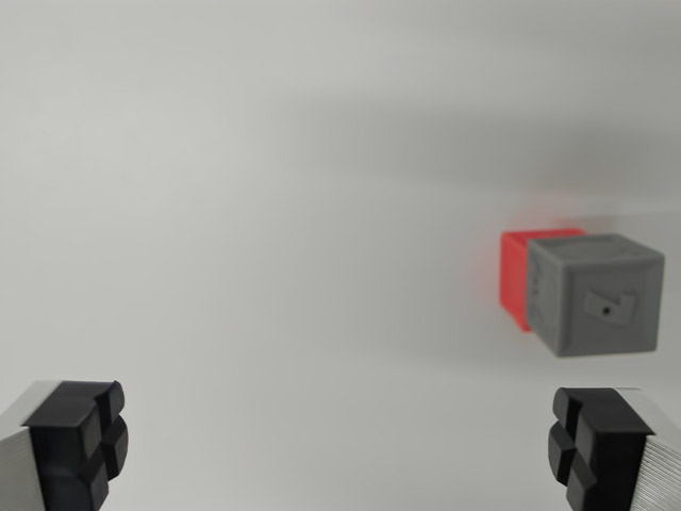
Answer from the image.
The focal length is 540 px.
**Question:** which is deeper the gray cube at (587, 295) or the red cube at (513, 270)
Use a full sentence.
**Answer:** Between the gray cube at (587, 295) and the red cube at (513, 270), the more distant from the lens is the red cube.

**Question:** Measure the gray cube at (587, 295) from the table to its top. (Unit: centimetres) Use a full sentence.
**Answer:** In this pose, the height of the gray cube at (587, 295) is 10.4 cm.

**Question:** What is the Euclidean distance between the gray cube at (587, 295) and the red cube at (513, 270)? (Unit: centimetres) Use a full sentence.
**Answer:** The estimated distance from the red cube at (513, 270) to the gray cube at (587, 295) is 7.7 cm.

